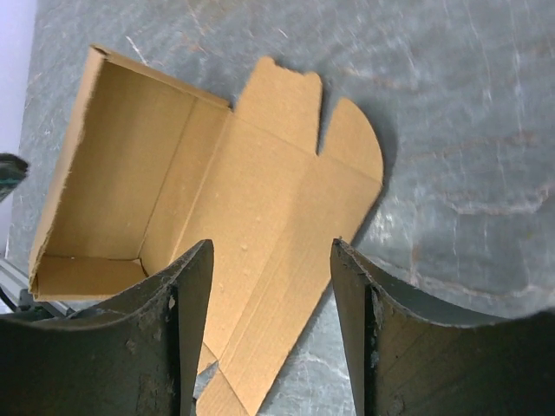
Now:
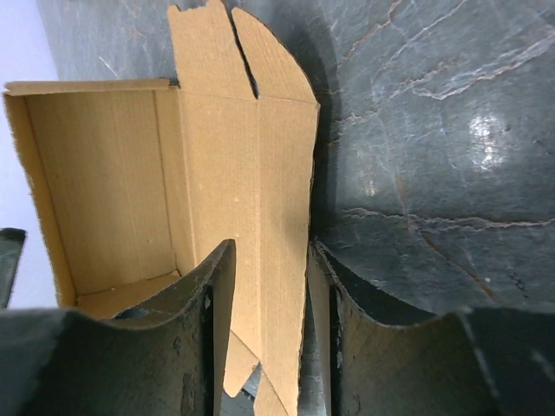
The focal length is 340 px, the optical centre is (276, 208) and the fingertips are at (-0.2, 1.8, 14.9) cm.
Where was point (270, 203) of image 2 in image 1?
[298, 232]
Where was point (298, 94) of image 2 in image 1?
[367, 171]
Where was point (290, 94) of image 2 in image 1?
[359, 168]
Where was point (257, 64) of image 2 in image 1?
[338, 136]
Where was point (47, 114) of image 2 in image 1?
[106, 81]
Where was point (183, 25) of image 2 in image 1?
[272, 75]
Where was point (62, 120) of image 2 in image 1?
[113, 91]
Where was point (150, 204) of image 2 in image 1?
[145, 191]
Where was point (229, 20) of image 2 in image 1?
[320, 94]
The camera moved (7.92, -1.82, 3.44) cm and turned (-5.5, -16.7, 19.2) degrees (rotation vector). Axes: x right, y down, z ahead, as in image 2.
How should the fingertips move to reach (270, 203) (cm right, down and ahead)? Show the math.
In image 1: (298, 232)
Lens distortion: small
Corrected for the turn = (298, 232) rotated by (5.5, 16.7, -19.2) degrees = (402, 174)
Shift in x = 402 - 270 = 132 px
Pixels from centre = 402 - 276 = 126 px
Depth = (focal length * move right - pixels from centre * move ahead) / shift = (340 * 7.92 - 126 * 3.44) / 132 = (2692.8 - 433.44) / 132 = 2259.36 / 132 = 17.1 cm
Right of the camera = (x - centre x) * depth / focal length = (270 - 276) * 17.1 / 340 = -0.3 cm
Down from the camera = (y - centre y) * depth / focal length = (203 - 208) * 17.1 / 340 = -0.3 cm
From the fingertips = (right, down, depth) - fingertips = (-0.3, -0.3, 17.1) - (-0.2, 1.8, 14.9) = (-0.1, -2.1, 2.2) cm
Is that point where the fingertips would close? no
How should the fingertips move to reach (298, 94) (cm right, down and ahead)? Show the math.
In image 1: (367, 171)
Lens distortion: small
Corrected for the turn = (367, 171) rotated by (5.5, 16.7, -19.2) degrees = (460, 80)
Shift in x = 460 - 298 = 162 px
Pixels from centre = 460 - 276 = 184 px
Depth = (focal length * move right - pixels from centre * move ahead) / shift = (340 * 7.92 - 184 * 3.44) / 162 = (2692.8 - 632.96) / 162 = 2059.84 / 162 = 12.7 cm
Right of the camera = (x - centre x) * depth / focal length = (298 - 276) * 12.7 / 340 = 0.8 cm
Down from the camera = (y - centre y) * depth / focal length = (94 - 208) * 12.7 / 340 = -4.3 cm
From the fingertips = (right, down, depth) - fingertips = (0.8, -4.3, 12.7) - (-0.2, 1.8, 14.9) = (1.0, -6.1, -2.2) cm
Is that point where the fingertips would close? no
